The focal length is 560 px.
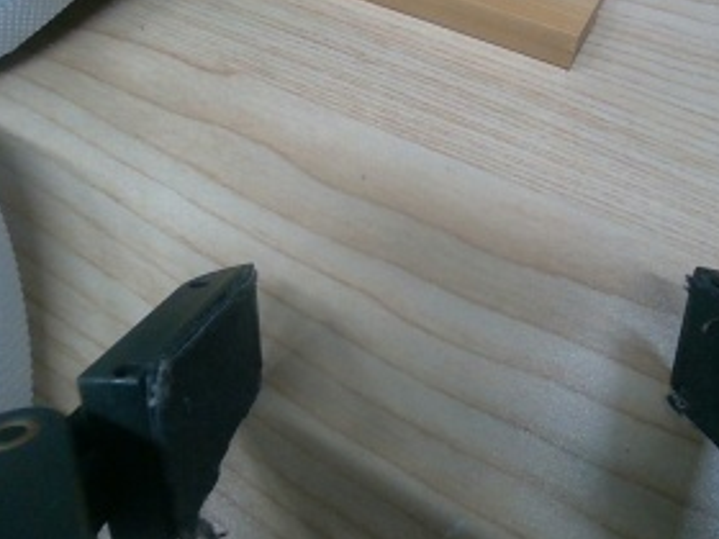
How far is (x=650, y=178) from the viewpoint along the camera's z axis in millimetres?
120

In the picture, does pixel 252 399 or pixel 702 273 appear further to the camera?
pixel 252 399

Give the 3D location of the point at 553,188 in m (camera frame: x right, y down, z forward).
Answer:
(0.043, -0.018, 0.121)

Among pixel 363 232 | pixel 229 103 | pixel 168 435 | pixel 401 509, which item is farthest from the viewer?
pixel 229 103

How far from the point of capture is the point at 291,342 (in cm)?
11.0

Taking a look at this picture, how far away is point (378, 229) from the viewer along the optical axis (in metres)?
0.12

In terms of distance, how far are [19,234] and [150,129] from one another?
37mm

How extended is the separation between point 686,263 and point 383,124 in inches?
2.93

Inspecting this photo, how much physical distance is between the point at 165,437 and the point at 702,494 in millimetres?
86

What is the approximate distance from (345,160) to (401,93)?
2.5 cm

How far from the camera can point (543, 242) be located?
4.53 inches

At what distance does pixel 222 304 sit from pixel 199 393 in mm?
13

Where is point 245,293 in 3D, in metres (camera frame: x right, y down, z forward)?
(-0.017, 0.004, 0.086)

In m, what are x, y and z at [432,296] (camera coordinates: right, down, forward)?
(0.015, 0.005, 0.111)

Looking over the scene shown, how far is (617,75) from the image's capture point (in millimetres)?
136

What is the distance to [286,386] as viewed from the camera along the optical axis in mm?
106

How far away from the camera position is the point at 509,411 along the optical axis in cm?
9.9

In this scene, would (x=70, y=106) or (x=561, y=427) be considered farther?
(x=70, y=106)

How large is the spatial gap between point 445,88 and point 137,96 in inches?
3.04

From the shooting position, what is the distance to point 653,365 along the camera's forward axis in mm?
100

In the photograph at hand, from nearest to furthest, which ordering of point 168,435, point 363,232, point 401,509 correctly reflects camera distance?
point 168,435, point 401,509, point 363,232

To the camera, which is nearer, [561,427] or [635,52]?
[561,427]

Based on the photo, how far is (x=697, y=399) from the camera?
83 mm
